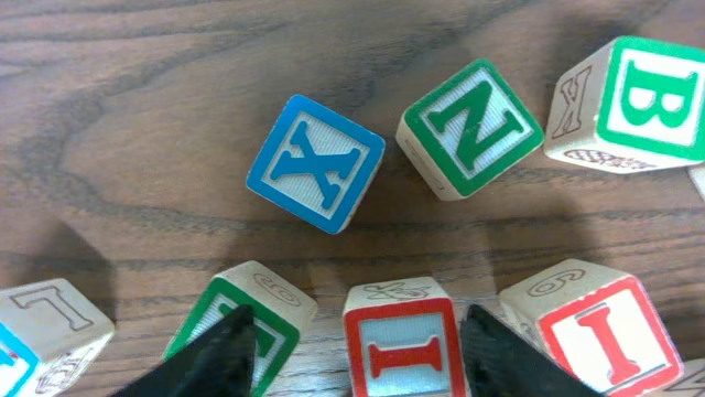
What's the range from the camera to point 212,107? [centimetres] 13.3 cm
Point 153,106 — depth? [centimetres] 13.4 cm
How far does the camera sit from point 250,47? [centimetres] 13.3 cm
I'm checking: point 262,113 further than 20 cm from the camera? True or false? false
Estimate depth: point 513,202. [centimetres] 12.6 cm
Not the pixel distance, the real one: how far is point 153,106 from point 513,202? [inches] 5.4 in
